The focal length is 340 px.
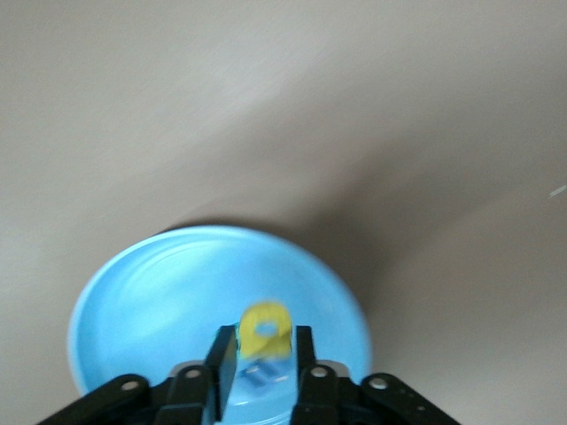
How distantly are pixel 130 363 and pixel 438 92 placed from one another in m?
0.272

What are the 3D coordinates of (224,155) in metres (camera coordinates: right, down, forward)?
(-0.038, -0.038, 0.212)

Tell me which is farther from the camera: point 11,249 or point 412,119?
point 11,249

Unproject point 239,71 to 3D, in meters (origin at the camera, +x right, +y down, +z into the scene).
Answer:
(-0.027, -0.084, 0.199)

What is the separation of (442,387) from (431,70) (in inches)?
9.05

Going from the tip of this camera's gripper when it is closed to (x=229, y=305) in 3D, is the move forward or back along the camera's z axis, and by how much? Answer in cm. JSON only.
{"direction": "forward", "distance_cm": 6.6}

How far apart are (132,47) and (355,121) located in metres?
0.136

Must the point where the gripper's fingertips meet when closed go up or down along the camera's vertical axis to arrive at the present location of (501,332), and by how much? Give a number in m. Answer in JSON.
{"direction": "down", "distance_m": 0.023}

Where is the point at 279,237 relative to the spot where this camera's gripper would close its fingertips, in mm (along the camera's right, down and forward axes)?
(6, -48, 62)

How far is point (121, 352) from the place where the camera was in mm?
240

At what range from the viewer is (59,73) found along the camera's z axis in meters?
0.199

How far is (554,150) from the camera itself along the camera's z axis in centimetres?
21.1

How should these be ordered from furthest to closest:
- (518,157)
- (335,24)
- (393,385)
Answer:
(518,157)
(335,24)
(393,385)

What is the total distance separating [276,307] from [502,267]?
0.569 ft

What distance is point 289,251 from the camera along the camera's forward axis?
20.6 cm

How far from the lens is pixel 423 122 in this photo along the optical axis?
8.14 inches

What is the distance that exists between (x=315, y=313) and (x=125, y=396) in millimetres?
143

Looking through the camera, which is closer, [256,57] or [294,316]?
[256,57]

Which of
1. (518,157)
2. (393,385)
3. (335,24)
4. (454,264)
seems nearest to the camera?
(393,385)

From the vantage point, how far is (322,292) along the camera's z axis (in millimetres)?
219

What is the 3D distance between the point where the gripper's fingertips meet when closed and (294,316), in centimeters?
6.8

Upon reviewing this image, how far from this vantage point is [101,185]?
0.218m

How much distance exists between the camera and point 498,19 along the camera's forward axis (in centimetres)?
19.1

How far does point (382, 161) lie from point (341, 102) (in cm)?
4.4

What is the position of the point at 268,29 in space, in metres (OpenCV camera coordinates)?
(-0.010, -0.105, 0.192)

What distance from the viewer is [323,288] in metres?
0.216

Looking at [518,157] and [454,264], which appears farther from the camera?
[454,264]
